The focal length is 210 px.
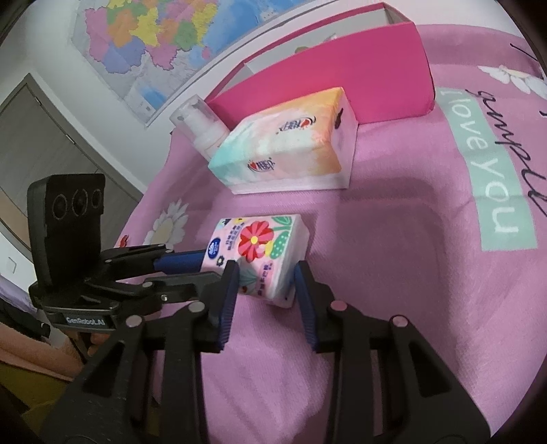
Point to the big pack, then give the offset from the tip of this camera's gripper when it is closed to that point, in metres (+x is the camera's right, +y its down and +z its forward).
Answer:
[287, 161], offset (0.015, -0.076, 0.021)

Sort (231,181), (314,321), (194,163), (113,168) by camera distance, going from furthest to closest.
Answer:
(113,168)
(194,163)
(231,181)
(314,321)

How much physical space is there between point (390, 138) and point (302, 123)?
8.6cm

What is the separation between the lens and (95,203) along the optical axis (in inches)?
5.66

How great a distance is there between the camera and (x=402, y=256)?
10.1 cm

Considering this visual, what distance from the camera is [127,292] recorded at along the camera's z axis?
0.330ft

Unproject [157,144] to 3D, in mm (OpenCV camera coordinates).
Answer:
(-487, -319, 823)

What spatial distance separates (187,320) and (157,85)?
69.9 centimetres

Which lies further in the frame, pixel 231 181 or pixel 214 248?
pixel 231 181

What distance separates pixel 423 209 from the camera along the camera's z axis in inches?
4.16

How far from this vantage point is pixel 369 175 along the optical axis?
0.483ft

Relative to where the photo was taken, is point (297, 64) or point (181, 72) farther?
point (181, 72)

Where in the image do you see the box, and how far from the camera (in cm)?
(342, 79), 15.0 cm

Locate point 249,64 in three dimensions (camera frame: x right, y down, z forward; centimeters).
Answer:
(-3.0, -28.4, 32.4)

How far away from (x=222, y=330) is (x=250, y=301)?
0.075 metres

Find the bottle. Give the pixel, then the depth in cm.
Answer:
(198, 130), 21.1 cm

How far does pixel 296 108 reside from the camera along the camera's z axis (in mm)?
160

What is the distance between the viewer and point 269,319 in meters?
0.127

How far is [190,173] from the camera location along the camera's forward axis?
0.387 metres

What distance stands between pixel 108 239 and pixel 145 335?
1537 mm
